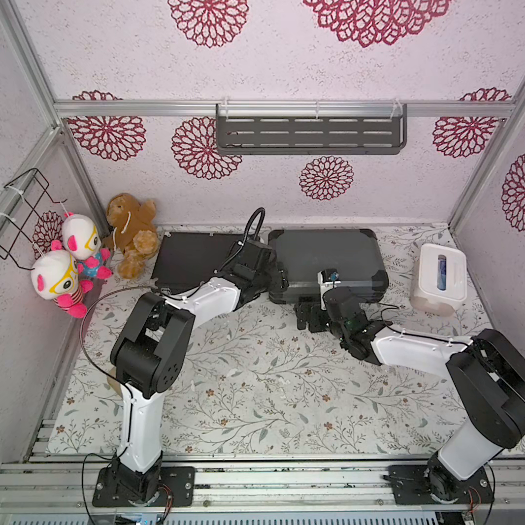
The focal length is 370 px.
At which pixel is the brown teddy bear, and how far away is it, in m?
(134, 238), 1.006 m
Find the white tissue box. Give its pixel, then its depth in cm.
(441, 285), 100.2 cm
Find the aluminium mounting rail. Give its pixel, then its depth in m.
(301, 484), 0.769 m
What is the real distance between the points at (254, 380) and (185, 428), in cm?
19.1
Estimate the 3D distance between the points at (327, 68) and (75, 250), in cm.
77.8
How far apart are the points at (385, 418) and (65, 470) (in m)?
0.715
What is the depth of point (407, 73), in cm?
90.2
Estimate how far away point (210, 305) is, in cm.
63.5
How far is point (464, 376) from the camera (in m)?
0.481
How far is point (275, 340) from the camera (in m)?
0.975
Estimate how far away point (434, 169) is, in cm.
111.9
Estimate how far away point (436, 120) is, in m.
1.002
